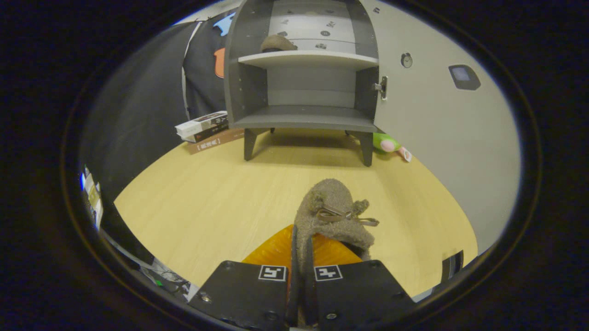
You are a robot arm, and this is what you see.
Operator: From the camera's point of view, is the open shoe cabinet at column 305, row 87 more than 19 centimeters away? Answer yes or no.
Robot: Yes
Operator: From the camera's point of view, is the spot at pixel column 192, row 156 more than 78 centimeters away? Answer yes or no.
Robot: No
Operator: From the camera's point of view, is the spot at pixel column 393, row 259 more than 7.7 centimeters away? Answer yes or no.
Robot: Yes
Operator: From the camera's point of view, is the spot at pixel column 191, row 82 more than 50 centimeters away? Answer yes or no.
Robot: Yes
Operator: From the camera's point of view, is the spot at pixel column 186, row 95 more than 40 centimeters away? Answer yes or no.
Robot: Yes
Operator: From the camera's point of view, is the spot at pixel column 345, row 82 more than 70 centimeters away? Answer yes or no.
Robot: No
